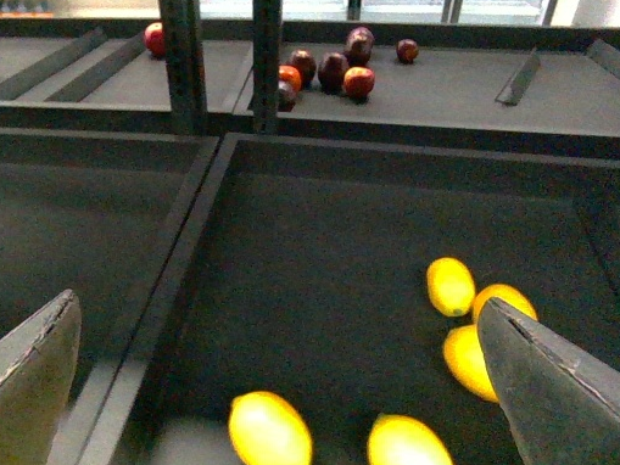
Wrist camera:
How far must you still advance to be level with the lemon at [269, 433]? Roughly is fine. 20 cm
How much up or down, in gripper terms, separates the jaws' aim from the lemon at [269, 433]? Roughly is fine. 33 cm down
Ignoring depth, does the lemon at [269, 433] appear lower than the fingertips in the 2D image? yes
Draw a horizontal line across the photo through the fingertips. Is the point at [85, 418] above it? no
